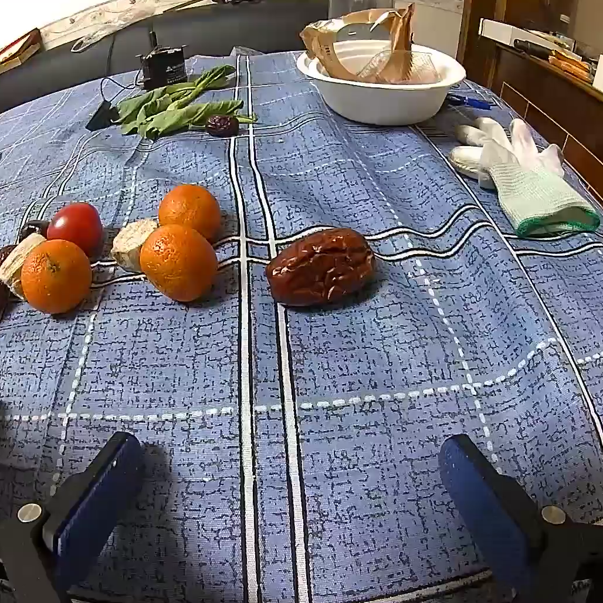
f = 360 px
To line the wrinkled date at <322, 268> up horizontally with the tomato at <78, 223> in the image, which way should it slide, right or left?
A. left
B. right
A
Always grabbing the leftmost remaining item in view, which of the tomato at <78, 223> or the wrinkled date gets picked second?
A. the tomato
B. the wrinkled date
B
